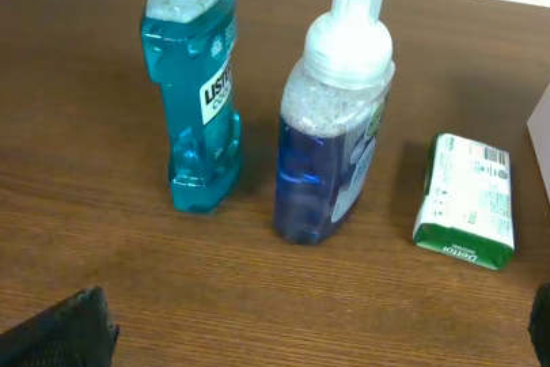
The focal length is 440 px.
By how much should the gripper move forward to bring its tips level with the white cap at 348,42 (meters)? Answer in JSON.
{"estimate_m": 0.124}
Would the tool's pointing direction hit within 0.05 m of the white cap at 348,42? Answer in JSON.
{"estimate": true}
